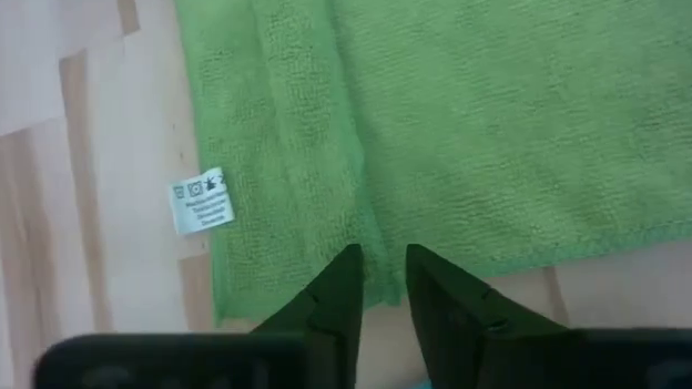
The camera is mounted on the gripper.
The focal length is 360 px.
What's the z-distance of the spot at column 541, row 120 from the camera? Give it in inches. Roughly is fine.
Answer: 5 inches
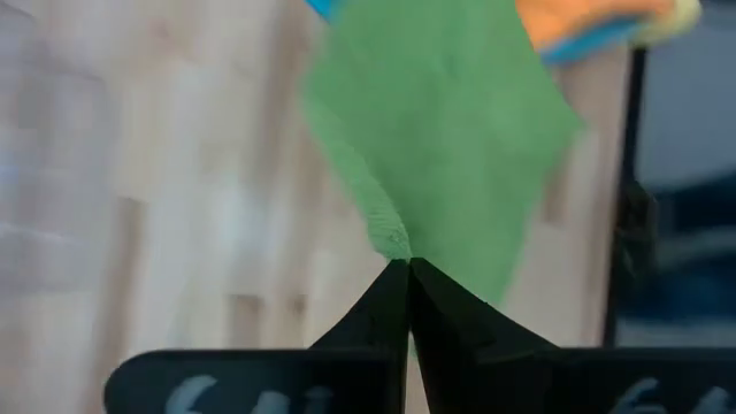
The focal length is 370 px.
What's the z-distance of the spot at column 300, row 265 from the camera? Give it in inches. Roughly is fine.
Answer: 15 inches
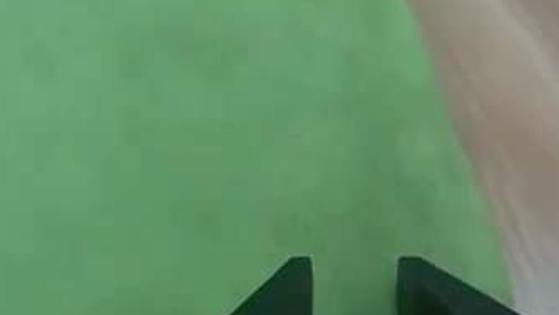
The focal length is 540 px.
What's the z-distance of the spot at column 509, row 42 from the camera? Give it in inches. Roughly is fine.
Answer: 6 inches
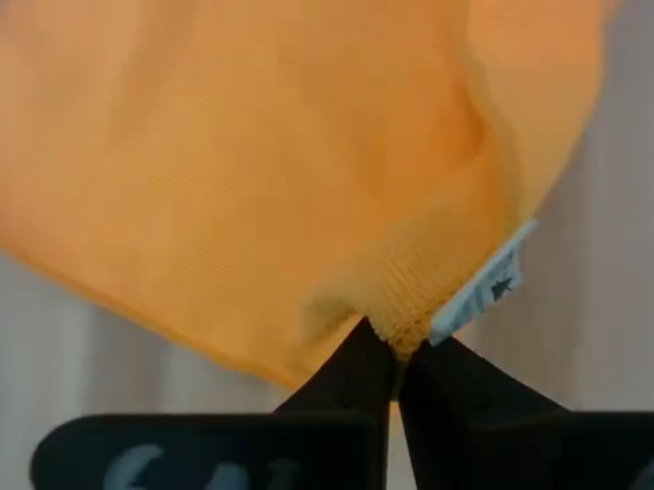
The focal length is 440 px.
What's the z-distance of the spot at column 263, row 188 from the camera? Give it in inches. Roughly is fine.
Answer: 8 inches
